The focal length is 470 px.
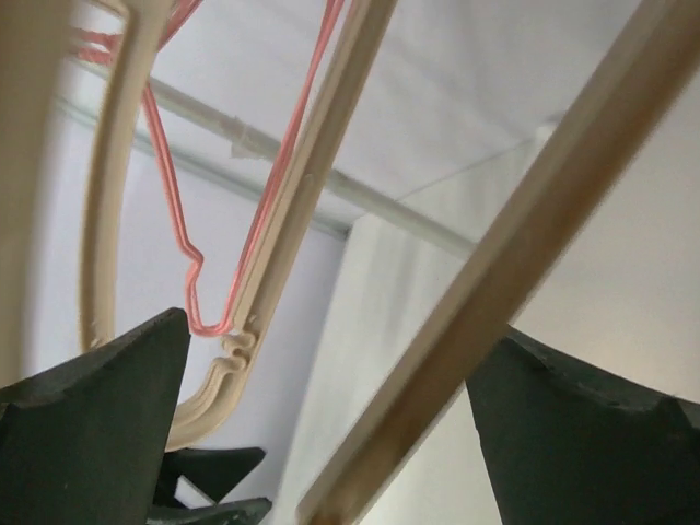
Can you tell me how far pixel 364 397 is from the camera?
2.476 feet

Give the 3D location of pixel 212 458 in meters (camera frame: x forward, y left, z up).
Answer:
(0.498, 0.148, -0.211)

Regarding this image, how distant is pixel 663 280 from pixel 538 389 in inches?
15.68

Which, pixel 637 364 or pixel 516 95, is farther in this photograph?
pixel 516 95

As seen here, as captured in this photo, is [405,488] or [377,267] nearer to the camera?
[405,488]

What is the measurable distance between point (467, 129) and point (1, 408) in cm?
66.2

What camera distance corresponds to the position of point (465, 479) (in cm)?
52.2

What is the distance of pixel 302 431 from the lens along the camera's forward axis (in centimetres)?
90.7

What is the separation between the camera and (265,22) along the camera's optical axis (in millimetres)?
561

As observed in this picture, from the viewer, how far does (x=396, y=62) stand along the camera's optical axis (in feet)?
1.879

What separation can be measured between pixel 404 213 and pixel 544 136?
0.220 m

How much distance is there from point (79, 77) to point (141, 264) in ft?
1.139

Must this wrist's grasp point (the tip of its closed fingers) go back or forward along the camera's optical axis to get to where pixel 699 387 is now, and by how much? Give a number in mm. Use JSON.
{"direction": "forward", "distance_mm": 215}

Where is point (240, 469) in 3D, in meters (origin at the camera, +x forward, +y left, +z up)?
(0.507, 0.120, -0.226)

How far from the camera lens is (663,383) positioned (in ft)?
1.270

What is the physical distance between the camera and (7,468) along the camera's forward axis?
6.1cm

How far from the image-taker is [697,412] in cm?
7.2

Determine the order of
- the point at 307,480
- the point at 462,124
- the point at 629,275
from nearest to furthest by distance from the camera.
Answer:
the point at 629,275 < the point at 462,124 < the point at 307,480

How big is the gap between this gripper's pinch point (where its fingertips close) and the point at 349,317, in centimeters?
75.8

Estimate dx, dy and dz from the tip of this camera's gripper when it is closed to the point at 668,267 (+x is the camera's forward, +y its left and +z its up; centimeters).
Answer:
(26.9, -28.4, 1.3)

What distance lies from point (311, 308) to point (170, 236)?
0.342m

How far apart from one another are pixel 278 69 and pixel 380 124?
0.546ft

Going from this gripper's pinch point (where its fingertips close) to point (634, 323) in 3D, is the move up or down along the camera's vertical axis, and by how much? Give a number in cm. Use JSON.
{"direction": "down", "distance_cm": 3.7}

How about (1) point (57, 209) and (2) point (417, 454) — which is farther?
(1) point (57, 209)

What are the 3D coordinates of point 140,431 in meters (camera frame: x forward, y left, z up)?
(0.107, 0.049, -0.039)

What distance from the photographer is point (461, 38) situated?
517mm

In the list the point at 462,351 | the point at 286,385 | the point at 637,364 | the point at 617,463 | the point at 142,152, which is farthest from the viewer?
the point at 286,385
